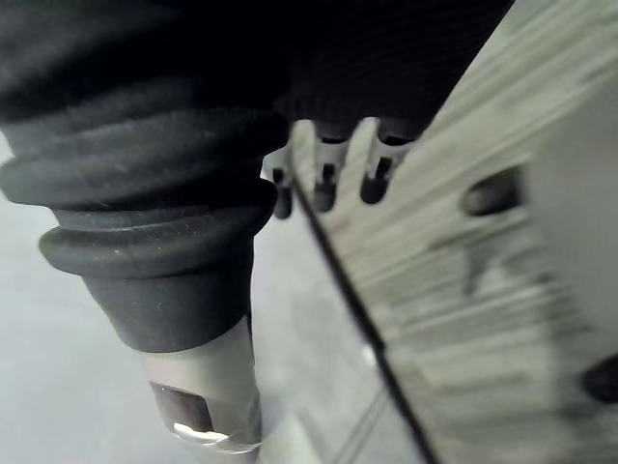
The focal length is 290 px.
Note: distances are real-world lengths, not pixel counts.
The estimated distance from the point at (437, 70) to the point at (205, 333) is 0.086 metres.
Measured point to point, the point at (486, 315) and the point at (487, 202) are 0.205 metres apart.
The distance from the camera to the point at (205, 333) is 0.071 metres.
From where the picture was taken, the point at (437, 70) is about 0.072 metres away.
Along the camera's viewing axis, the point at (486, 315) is 0.535 metres out.
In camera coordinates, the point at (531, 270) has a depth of 0.511 metres.
